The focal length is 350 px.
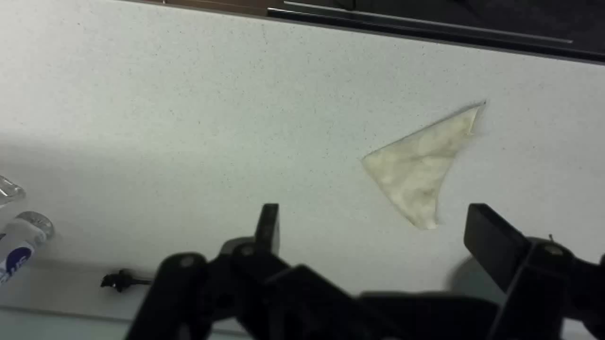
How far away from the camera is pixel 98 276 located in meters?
0.854

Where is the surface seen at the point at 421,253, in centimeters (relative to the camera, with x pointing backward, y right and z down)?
(-75.6, 25.7, 18.0)

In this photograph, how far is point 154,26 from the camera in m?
0.530

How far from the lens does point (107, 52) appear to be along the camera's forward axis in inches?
21.89

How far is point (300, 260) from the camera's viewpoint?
0.792 m

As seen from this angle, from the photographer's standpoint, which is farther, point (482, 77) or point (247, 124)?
point (247, 124)

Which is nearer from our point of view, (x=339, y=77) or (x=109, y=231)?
(x=339, y=77)

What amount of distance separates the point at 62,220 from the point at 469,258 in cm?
89.6

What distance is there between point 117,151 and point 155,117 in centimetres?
11.5

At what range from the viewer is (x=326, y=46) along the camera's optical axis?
0.534 meters

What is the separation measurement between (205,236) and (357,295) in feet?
1.280

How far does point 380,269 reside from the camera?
0.790 meters

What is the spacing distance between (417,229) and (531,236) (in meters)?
0.234

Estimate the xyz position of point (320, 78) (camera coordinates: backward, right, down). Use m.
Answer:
(-0.561, 0.027, -0.150)

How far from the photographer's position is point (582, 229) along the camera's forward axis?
27.42 inches

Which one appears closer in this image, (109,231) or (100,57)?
(100,57)

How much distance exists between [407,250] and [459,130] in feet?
0.973

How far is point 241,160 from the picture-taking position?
0.656 m

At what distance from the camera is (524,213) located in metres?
0.682

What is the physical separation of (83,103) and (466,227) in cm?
65.9

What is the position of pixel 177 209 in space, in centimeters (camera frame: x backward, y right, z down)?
(-73.3, -26.8, 8.2)
